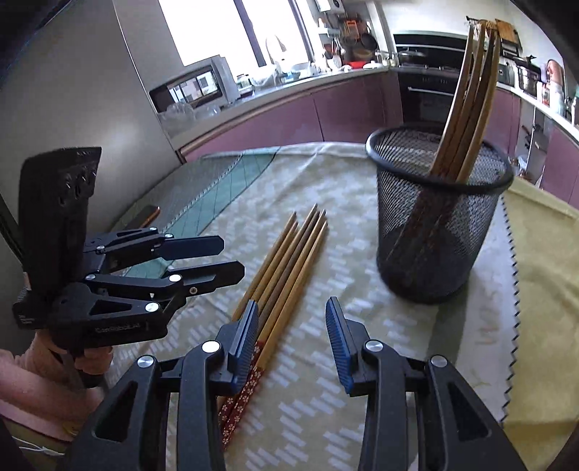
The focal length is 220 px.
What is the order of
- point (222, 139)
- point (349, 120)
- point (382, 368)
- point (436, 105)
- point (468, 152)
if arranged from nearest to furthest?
point (382, 368)
point (468, 152)
point (222, 139)
point (349, 120)
point (436, 105)

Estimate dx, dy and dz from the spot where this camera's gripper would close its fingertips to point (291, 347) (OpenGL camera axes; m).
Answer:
(-0.001, -0.030, -0.014)

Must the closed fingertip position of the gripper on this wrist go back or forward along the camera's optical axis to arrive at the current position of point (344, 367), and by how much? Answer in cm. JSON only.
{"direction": "back", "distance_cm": 5.3}

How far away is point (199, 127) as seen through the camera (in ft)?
1.935

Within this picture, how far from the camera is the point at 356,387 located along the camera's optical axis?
65 mm

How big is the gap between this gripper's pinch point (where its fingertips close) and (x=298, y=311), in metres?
0.034

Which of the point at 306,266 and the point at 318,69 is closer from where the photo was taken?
the point at 306,266

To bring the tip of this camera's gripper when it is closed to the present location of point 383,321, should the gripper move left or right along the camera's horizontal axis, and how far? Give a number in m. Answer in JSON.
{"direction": "right", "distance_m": 0.062}

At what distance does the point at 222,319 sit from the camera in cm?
17.5

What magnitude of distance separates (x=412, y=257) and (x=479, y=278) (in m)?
0.080

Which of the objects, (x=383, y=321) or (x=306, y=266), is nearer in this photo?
(x=383, y=321)

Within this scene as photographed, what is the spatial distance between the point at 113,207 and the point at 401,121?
2.397 meters

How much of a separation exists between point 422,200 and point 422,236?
23mm

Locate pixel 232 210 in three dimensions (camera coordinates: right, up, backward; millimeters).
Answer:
(-77, 53, -286)

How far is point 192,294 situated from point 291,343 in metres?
0.074

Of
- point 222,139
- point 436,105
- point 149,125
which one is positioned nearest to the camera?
point 149,125

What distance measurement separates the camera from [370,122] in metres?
1.456

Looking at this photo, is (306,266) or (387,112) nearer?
(306,266)

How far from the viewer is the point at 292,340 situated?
0.147 meters

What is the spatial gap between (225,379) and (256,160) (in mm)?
366

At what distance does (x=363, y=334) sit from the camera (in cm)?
9.0

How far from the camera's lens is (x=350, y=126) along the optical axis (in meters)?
1.259

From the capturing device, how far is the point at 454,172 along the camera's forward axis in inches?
4.01

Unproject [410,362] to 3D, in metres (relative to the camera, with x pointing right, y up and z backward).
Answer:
(0.048, -0.045, -0.072)

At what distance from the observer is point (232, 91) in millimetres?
758

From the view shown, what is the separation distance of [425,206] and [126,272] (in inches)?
14.03

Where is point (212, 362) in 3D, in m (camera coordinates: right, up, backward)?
(-0.029, -0.041, -0.071)
